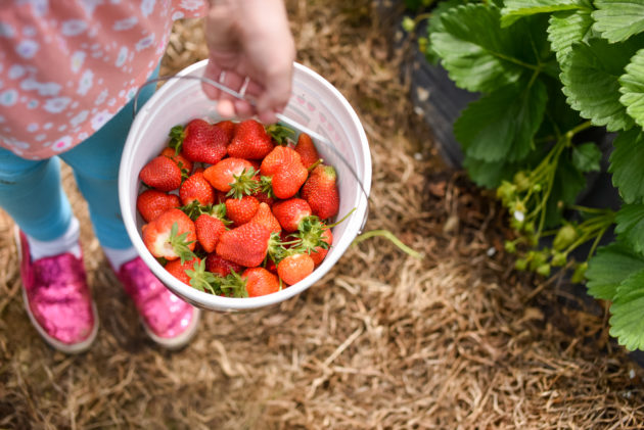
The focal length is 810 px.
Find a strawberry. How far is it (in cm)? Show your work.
Pixel: (199, 141)
Opposite edges: (170, 135), (225, 146)
Apparent size = sqrt((225 - 170)**2 + (146 - 135)**2) = 56 px
Physical size ~ 5.0 cm
Depth = focal length * physical size / apparent size = 810 * 5.0 / 56 = 72.3 cm
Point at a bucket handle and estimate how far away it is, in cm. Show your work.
Pixel: (277, 115)
Opposite edges: (156, 77), (369, 197)
Apparent size = sqrt((369 - 156)**2 + (197 - 77)**2) = 244 px
Physical size ~ 19.3 cm
Depth = focal length * physical size / apparent size = 810 * 19.3 / 244 = 64.1 cm
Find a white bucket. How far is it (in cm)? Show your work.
Pixel: (301, 109)
Opposite edges: (119, 173), (370, 162)
Apparent size = sqrt((370 - 119)**2 + (173 - 162)**2) = 251 px
Physical size ~ 21.4 cm
Depth = focal length * physical size / apparent size = 810 * 21.4 / 251 = 69.1 cm
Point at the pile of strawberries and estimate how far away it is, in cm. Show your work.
Pixel: (237, 207)
Opposite edges: (137, 197), (333, 216)
Apparent size = sqrt((333 - 137)**2 + (216 - 197)**2) = 197 px
Physical size ~ 16.9 cm
Depth = focal length * physical size / apparent size = 810 * 16.9 / 197 = 69.5 cm
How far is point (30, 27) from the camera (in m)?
0.516
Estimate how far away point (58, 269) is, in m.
0.847
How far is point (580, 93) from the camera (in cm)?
70.4
